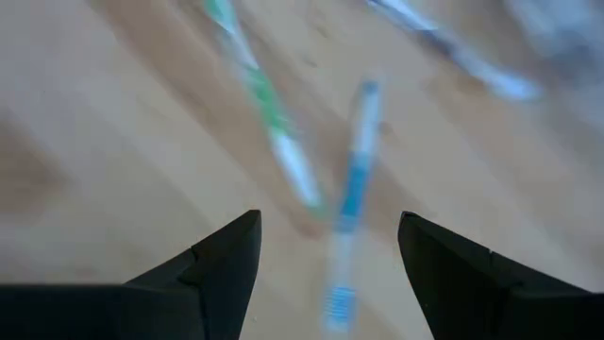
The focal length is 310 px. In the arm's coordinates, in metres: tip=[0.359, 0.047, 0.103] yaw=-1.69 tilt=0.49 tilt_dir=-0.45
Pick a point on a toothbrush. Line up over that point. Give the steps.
Toothbrush: at (288, 151)
Spot straight below the gripper: (289, 213)
Error right in the picture ≈ -0.002 m
Error up in the picture ≈ 0.045 m
Picture right, in the arm's axes = (cos(yaw), sin(yaw)) = (cos(-1.69), sin(-1.69)) = (-0.119, -0.993)
Picture up, in the arm's axes = (-sin(yaw), cos(yaw)) = (0.993, -0.119)
Move = error right × picture right + error up × picture up = -0.002 × (-0.119, -0.993) + 0.045 × (0.993, -0.119) = (0.045, -0.003) m
New position = tip + move = (0.359, 0.047) + (0.045, -0.003) = (0.404, 0.044) m
Distance to move = √(0.045² + (-0.003)²) = 0.045 m
Lined up before the move (within 0.02 m)? 0.045 ≥ 0.02, so no
